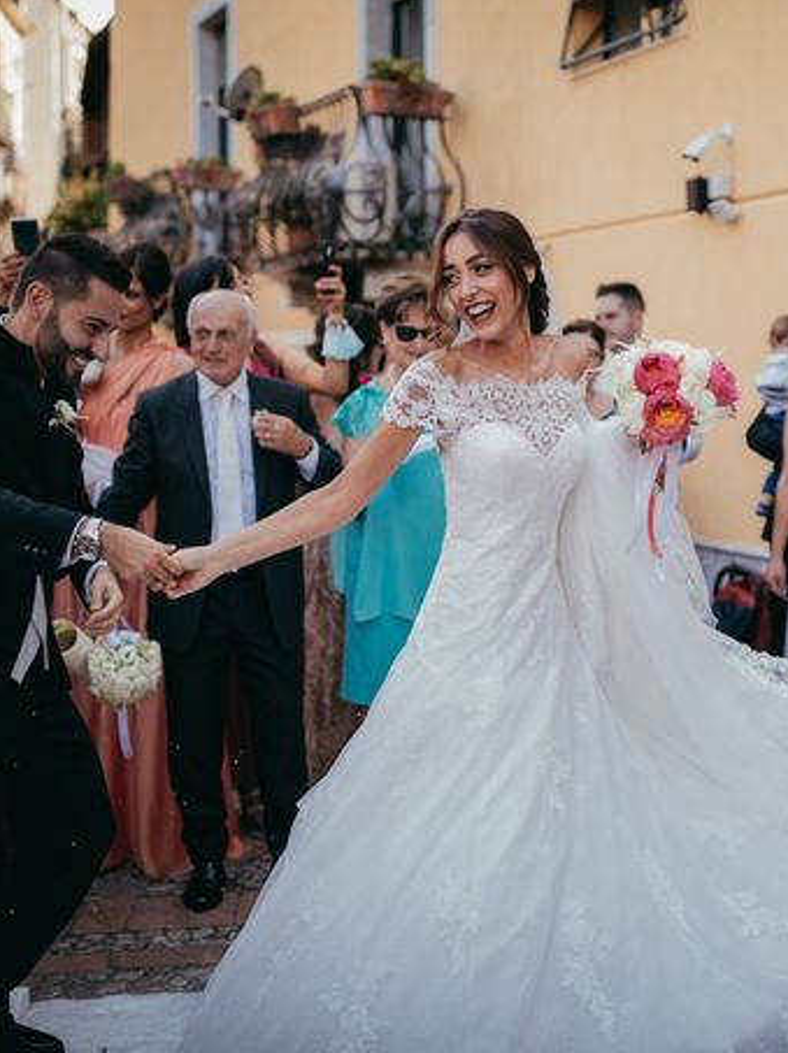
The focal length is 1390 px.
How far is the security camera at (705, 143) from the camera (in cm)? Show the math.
Edge pixels: (681, 157), (734, 129)
Actual size ≈ 32.8 cm
Apparent size = sqrt((734 - 681)^2 + (157 - 129)^2) = 60 px
Distance from the camera = focal length * actual size / apparent size = 1390 * 32.8 / 60 = 759.9 cm
